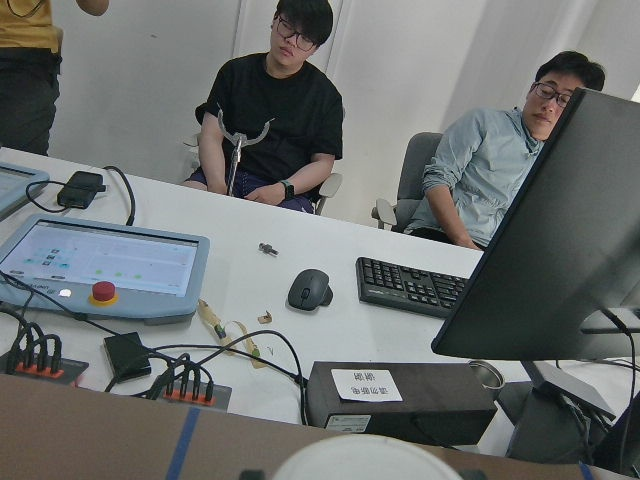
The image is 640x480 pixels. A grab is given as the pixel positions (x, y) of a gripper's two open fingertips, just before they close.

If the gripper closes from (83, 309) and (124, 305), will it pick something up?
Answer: No

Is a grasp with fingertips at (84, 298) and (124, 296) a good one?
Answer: Yes

